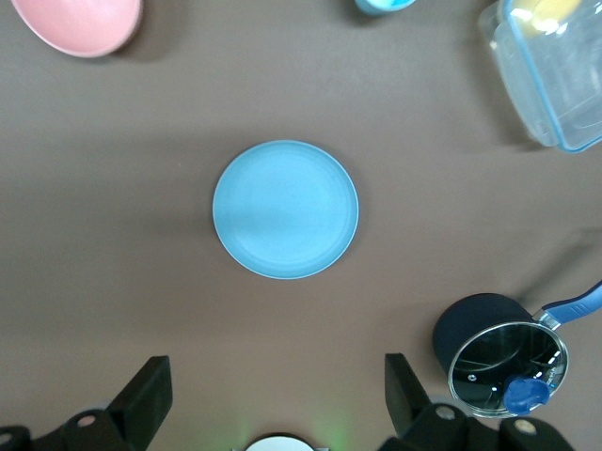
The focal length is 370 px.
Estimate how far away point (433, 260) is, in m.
0.557
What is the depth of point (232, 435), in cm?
67.2
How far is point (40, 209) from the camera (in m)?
0.524
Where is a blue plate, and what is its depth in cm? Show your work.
Pixel: (285, 209)
Edge pixels: (234, 159), (336, 260)
Size in pixels = √((336 − 234)² + (260 − 159)²) = 144 px
Real size ≈ 20.7 cm
Distance = focal length × real size / size in pixels = 370 × 20.7 / 144 = 53.2 cm
